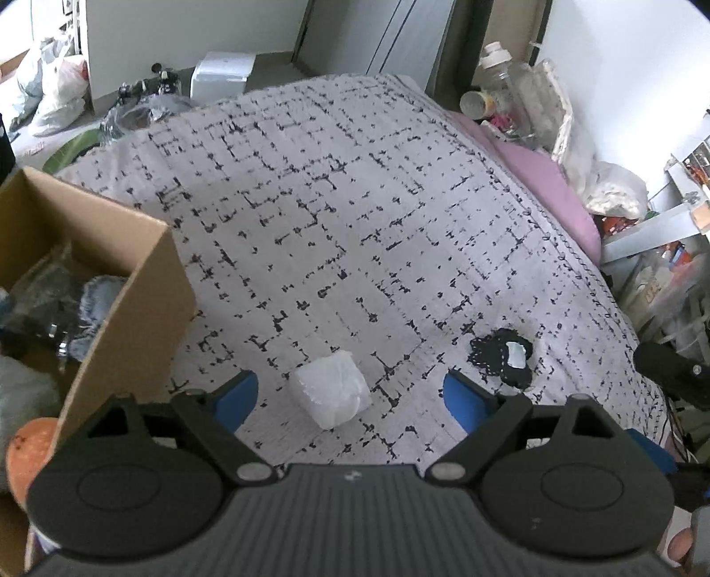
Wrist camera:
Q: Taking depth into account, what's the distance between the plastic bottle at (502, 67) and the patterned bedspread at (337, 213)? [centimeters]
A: approximately 48.6cm
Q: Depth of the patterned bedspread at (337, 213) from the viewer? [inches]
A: approximately 11.5in
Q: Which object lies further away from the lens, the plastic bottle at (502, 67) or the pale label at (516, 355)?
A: the plastic bottle
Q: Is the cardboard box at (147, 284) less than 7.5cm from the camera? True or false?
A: false
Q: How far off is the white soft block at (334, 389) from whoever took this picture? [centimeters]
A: approximately 19.2cm
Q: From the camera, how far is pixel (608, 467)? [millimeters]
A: approximately 49mm
